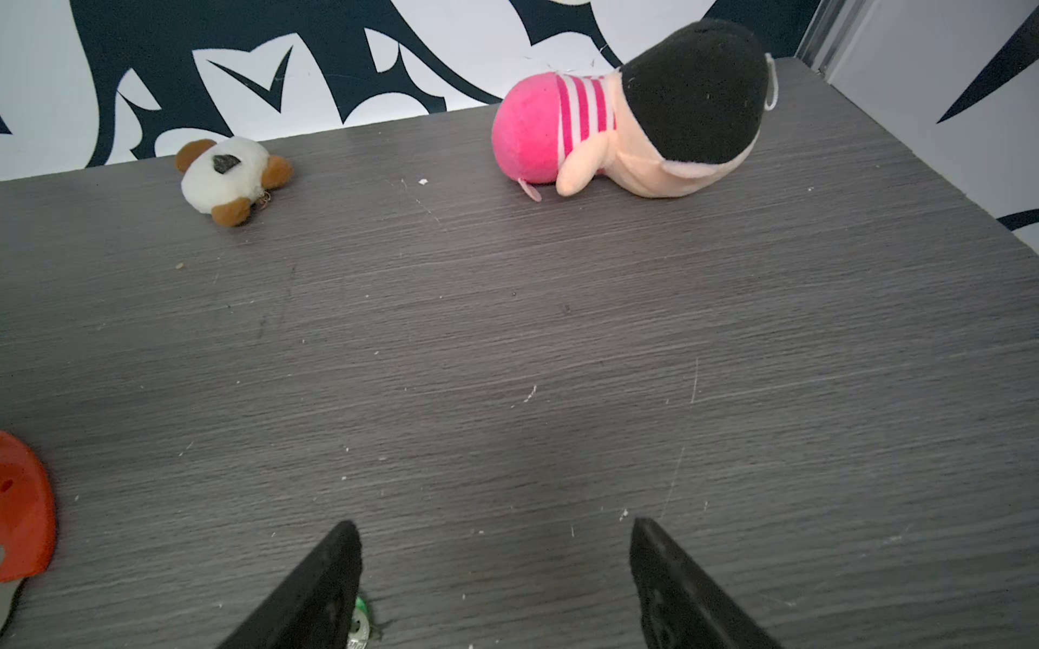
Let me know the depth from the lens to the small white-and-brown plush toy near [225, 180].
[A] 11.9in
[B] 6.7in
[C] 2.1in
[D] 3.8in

[A] 11.9in

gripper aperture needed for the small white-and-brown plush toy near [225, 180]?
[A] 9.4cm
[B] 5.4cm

[A] 9.4cm

